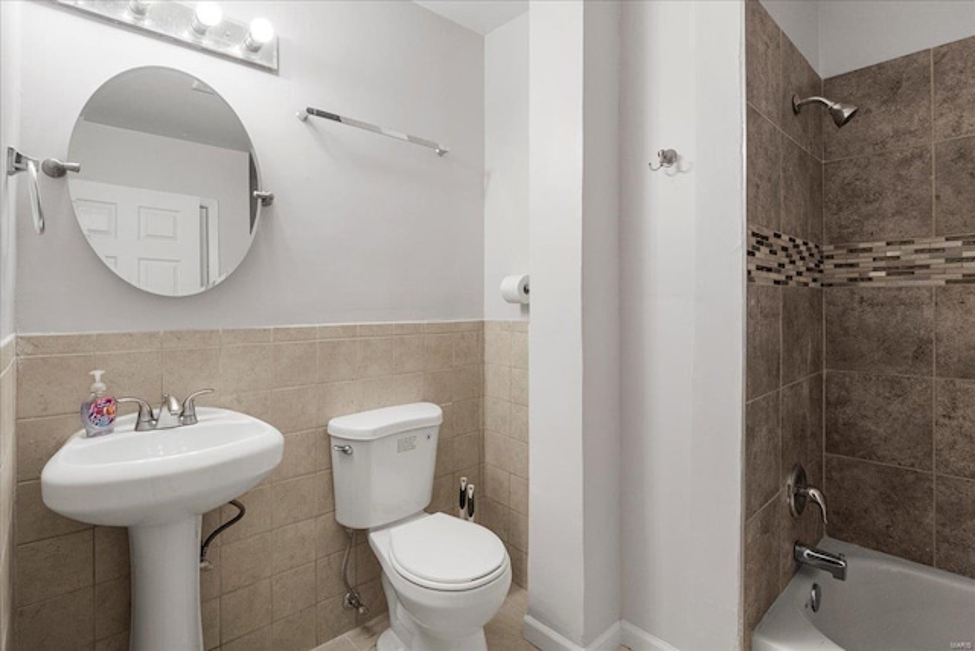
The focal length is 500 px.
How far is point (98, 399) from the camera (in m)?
1.330
